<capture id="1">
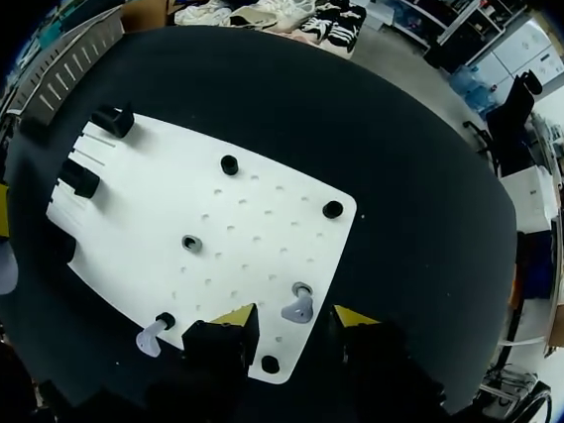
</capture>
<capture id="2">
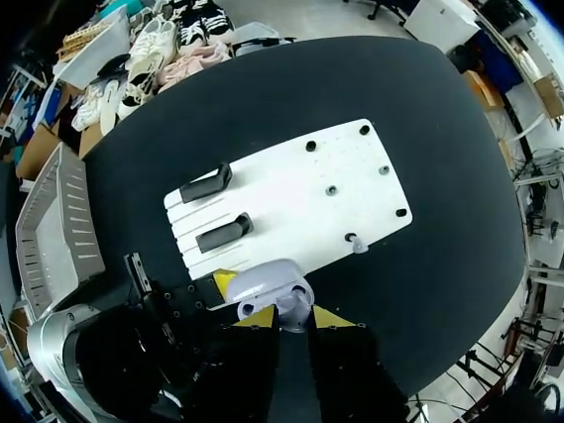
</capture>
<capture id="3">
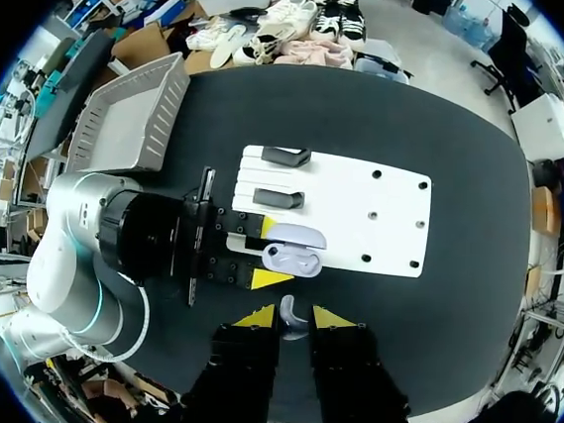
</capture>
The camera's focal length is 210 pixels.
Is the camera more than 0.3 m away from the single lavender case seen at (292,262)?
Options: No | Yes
No

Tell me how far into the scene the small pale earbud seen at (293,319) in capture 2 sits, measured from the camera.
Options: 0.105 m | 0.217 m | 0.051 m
0.105 m

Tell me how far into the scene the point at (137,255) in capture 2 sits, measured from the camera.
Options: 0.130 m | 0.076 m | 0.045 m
0.130 m

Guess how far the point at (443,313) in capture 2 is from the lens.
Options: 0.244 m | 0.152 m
0.244 m

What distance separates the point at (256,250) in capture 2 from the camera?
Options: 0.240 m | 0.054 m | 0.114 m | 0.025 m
0.240 m

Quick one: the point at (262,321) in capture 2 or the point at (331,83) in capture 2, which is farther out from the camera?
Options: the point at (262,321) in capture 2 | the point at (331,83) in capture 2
the point at (331,83) in capture 2

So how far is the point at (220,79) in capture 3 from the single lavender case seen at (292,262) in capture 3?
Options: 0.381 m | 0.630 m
0.381 m

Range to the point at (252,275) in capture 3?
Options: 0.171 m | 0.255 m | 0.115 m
0.171 m

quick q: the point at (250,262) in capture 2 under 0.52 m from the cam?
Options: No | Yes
Yes

